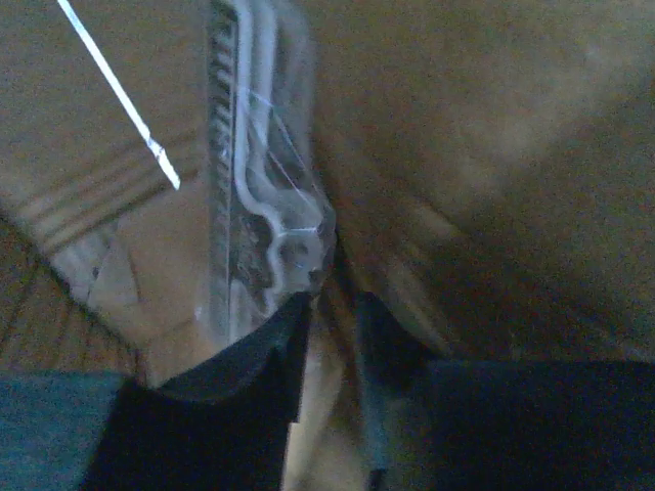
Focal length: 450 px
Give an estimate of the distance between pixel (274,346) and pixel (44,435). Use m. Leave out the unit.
0.067
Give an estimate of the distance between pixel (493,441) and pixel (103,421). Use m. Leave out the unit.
0.028
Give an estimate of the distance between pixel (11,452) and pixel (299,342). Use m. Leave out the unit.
0.070
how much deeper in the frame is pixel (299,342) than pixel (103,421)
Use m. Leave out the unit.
0.067
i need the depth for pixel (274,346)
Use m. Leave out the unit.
0.098
